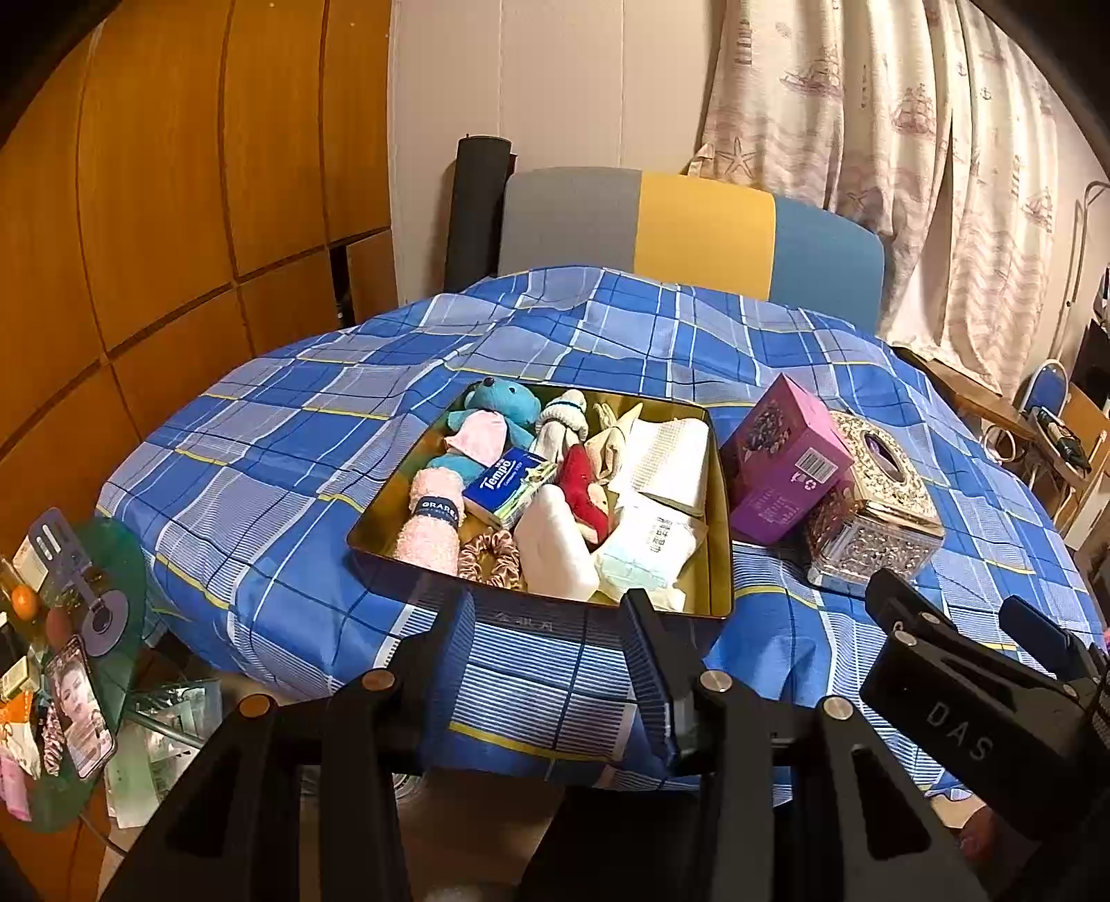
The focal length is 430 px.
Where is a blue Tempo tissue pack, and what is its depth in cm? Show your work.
Position in the image: (510, 486)
Endpoints: (479, 519), (535, 453)
Size in pixels = √((535 − 479)² + (519 − 453)²) = 87 px
Real size ≈ 7.7 cm
Depth = focal length × real size / size in pixels = 430 × 7.7 / 87 = 38.1 cm
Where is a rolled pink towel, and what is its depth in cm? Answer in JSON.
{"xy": [432, 517], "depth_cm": 31.6}
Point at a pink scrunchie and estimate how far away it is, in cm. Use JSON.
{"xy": [490, 559], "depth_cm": 34.3}
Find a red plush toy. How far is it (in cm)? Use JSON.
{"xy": [590, 490], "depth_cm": 34.6}
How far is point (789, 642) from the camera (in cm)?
25.7
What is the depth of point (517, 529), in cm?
34.0
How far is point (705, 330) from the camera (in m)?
0.750
